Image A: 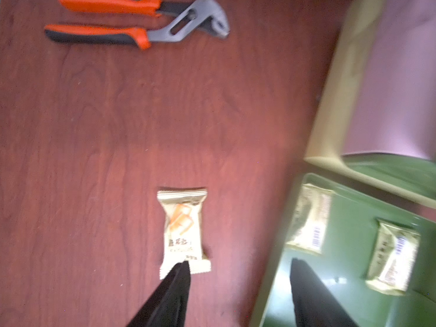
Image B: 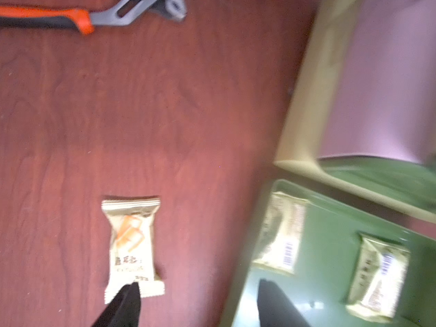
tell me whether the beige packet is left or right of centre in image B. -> right
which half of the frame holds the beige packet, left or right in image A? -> right
